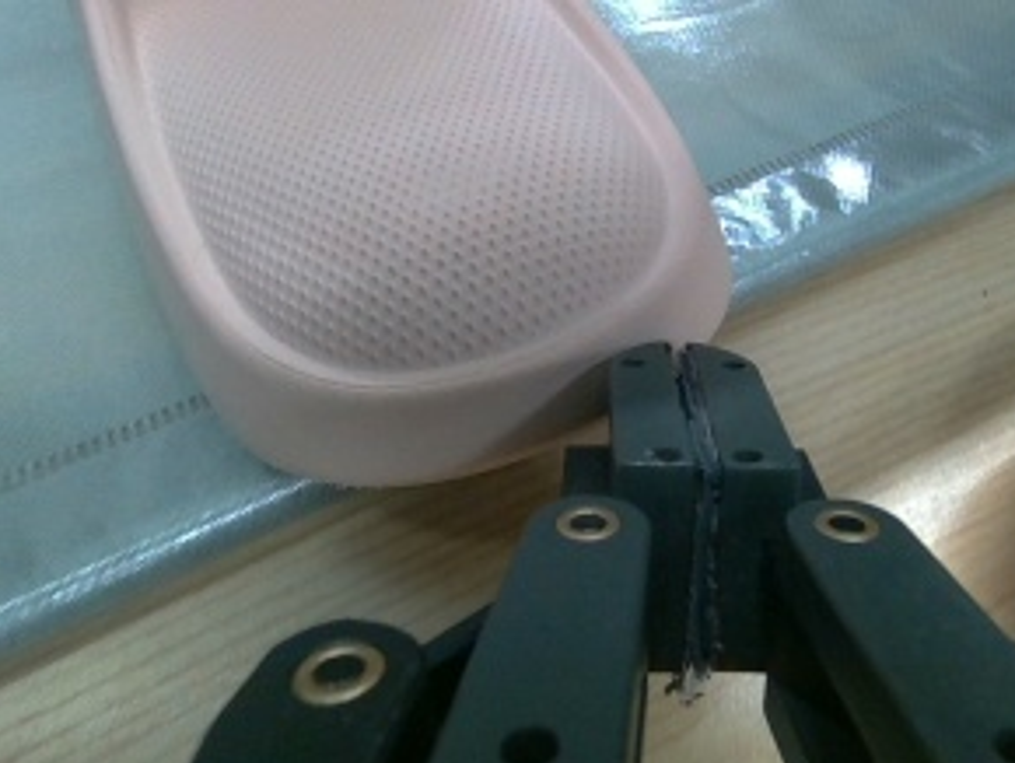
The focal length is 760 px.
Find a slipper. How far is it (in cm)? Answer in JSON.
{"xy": [414, 229], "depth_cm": 10.9}
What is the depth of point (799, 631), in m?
0.074
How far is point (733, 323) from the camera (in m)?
0.147
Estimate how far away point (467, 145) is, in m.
0.117
